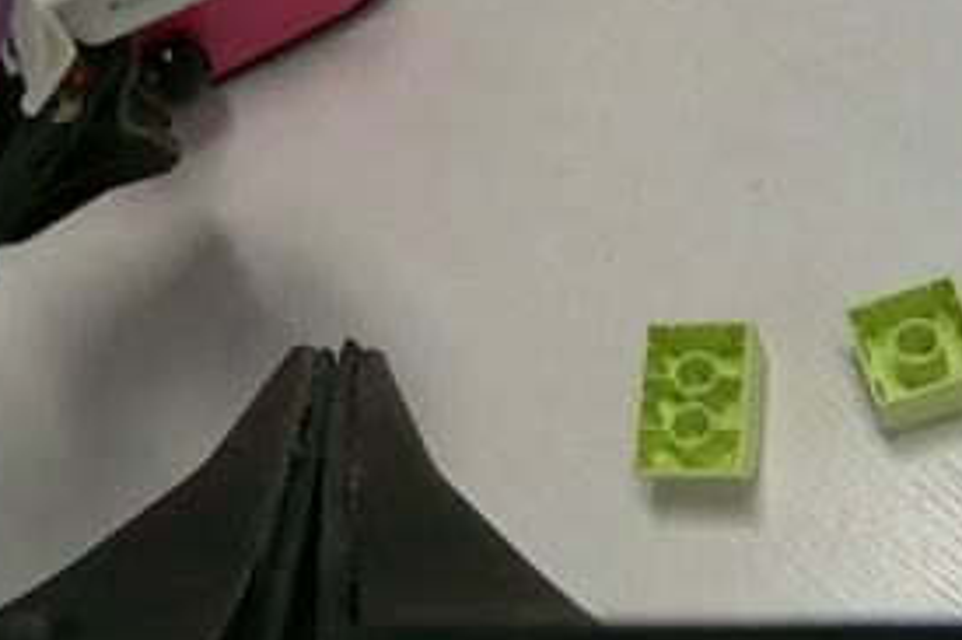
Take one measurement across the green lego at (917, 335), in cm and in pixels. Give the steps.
True span ≈ 3.6 cm
Endpoints: (903, 291), (943, 418)
Span in pixels = √((943 - 903)² + (418 - 291)²) = 133 px
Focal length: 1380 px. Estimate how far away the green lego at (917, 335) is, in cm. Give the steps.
Depth = focal length · true span / span in pixels = 1380 · 3.6 / 133 = 37.4 cm
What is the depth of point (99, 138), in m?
0.43
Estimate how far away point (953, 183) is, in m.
0.41
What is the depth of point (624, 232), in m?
0.46
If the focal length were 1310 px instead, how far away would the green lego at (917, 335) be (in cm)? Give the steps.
Depth = focal length · true span / span in pixels = 1310 · 3.6 / 133 = 35.5 cm
